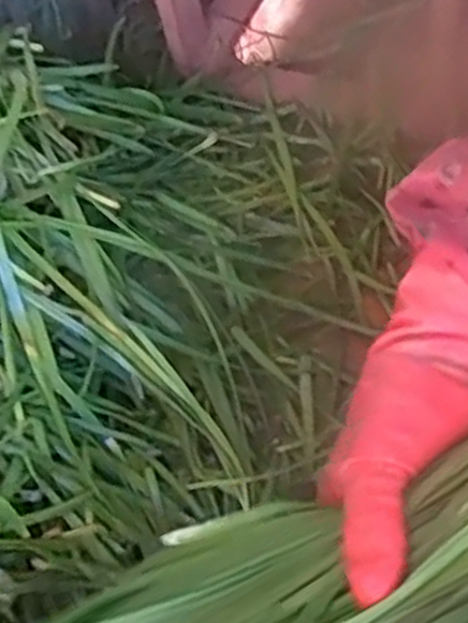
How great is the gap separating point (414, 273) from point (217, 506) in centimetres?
22.6

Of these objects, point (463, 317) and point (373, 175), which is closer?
point (463, 317)

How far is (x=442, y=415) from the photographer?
33.9cm

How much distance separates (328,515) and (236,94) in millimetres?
484

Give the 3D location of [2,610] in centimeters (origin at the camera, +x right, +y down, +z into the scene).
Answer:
(-11.7, 15.1, 44.1)

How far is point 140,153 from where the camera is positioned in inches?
24.60

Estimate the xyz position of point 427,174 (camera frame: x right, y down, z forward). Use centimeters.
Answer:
(8.6, -6.1, 35.2)

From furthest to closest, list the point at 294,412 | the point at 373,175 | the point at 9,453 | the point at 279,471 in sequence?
the point at 373,175
the point at 294,412
the point at 279,471
the point at 9,453

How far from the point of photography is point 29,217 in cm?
50.6

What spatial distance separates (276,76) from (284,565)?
51.4cm

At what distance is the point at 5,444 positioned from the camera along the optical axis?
465 millimetres

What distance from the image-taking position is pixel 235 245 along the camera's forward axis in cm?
62.6

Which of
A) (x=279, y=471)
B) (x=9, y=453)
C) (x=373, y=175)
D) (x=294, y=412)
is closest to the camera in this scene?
(x=9, y=453)

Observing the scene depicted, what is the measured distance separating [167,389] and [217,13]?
1.385 feet

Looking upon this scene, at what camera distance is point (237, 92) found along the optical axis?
0.741 metres

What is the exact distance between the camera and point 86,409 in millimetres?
495

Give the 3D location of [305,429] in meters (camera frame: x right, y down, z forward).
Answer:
(0.049, 0.079, 0.561)

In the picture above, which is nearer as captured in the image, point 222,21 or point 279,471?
point 279,471

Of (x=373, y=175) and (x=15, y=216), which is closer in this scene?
(x=15, y=216)

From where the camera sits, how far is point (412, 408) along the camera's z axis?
1.095 feet

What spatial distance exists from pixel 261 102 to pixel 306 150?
7.0 centimetres

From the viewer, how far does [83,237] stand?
1.688 feet

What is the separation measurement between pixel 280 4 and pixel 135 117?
31.1 cm
